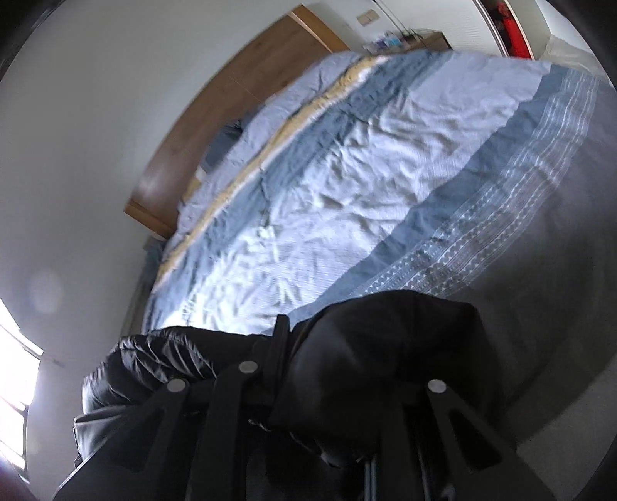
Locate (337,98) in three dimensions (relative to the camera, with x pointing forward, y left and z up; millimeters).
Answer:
(700, -115, 575)

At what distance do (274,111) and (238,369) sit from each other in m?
1.165

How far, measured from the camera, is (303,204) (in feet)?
1.448

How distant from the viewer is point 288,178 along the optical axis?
57.0 centimetres

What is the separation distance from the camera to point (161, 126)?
1144 mm

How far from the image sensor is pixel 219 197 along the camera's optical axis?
42.51 inches

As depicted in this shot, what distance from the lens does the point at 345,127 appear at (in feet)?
1.642

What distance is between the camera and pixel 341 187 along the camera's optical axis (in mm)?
378

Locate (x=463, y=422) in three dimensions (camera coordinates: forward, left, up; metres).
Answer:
(0.047, -0.049, -0.051)

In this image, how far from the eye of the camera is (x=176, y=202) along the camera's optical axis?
4.771 feet

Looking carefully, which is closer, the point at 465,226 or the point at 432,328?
the point at 432,328

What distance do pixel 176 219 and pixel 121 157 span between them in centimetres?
66.0

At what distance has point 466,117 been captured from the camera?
24.5cm

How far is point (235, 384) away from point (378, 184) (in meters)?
0.311

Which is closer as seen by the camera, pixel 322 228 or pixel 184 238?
pixel 322 228

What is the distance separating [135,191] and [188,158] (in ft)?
1.648

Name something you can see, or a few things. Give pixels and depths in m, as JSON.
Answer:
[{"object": "smooth wood headboard", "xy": [231, 96], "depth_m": 1.119}]

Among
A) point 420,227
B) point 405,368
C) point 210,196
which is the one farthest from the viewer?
point 210,196
